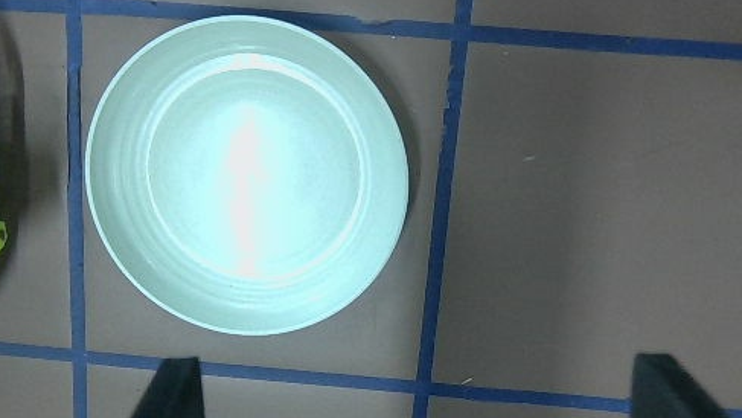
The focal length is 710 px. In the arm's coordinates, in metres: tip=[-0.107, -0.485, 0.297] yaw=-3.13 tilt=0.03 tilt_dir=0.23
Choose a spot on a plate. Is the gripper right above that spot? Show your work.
Plate: pixel (249, 177)
Going straight down, the gripper lands at: (408, 163)
Offset right in the picture ≈ -0.100 m
Offset up in the picture ≈ -0.011 m
Picture right, in the arm's axes = (cos(yaw), sin(yaw)) = (cos(-3.13), sin(-3.13)) = (-1.000, -0.012)
Picture up, in the arm's axes = (-sin(yaw), cos(yaw)) = (0.012, -1.000)
Move = offset right * picture right + offset up * picture up = -0.100 * (-1.000, -0.012) + (-0.011) * (0.012, -1.000) = (0.100, 0.012) m
New position = tip + move = (-0.107, -0.485) + (0.100, 0.012) = (-0.007, -0.473) m
Length of the move = sqrt(0.100^2 + 0.012^2) = 0.101 m
Lined up (within 0.02 m)? 0.101 >= 0.02, so no
